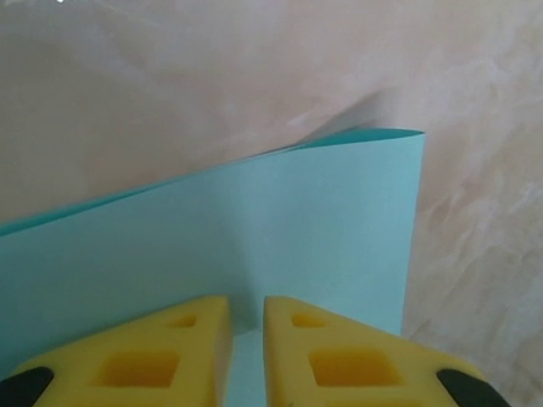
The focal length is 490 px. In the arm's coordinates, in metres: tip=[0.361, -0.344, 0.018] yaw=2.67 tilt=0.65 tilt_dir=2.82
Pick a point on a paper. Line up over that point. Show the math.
Paper: at (307, 222)
Where the gripper would land: (243, 318)
Offset right in the image ≈ 0.016 m
Offset up in the image ≈ 0.016 m
Image right, in the arm's axes = (cos(yaw), sin(yaw)) = (cos(2.67), sin(2.67)) = (-0.891, 0.454)
Image up, in the arm's axes = (-sin(yaw), cos(yaw)) = (-0.454, -0.891)
Move = offset right × image right + offset up × image up = 0.016 × (-0.891, 0.454) + 0.016 × (-0.454, -0.891) = (-0.022, -0.007) m
Goal = tip + move = (0.361, -0.344) + (-0.022, -0.007) = (0.339, -0.351) m
Length of the move = √((-0.022)² + (-0.007)²) = 0.023 m
Lined up before the move (within 0.02 m)? 0.023 ≥ 0.02, so no
